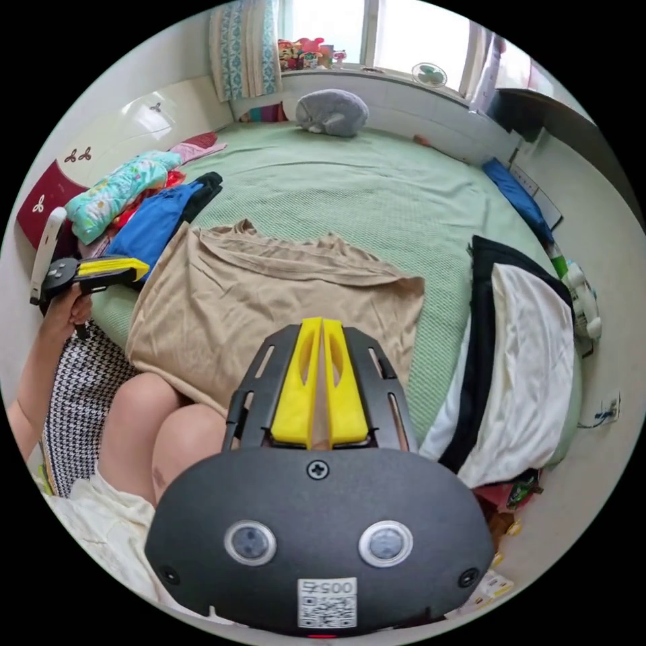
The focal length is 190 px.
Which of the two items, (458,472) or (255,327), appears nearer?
(458,472)

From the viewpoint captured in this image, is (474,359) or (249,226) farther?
(249,226)

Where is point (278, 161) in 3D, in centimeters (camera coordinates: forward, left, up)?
(47.9, 15.9, 55.6)

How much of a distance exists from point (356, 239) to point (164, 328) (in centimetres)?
39.2

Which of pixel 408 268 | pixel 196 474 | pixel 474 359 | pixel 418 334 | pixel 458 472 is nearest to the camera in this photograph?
pixel 196 474

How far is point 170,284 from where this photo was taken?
29.9 centimetres

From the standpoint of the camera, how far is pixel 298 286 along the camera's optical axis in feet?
0.954

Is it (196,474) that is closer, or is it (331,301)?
(196,474)

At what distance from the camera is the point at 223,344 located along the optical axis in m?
0.250

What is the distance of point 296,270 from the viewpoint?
0.302 metres

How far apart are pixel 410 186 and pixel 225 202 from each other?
51.8 cm

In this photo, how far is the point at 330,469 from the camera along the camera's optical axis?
1.74 inches

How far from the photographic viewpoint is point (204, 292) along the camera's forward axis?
28.8 centimetres

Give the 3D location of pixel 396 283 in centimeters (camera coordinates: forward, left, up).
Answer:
(28.2, -11.3, 6.8)

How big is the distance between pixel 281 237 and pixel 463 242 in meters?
0.400

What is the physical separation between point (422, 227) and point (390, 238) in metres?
0.101

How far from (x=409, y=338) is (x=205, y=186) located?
61.0 cm

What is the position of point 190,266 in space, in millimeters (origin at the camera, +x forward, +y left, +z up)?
(311, 274, 121)

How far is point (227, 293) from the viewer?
0.288 meters

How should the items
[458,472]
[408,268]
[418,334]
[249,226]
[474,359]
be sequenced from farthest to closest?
[249,226] → [408,268] → [418,334] → [474,359] → [458,472]

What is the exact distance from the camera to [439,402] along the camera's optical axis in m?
0.222

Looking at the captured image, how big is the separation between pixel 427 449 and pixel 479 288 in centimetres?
24.1

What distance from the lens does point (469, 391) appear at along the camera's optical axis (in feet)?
0.620
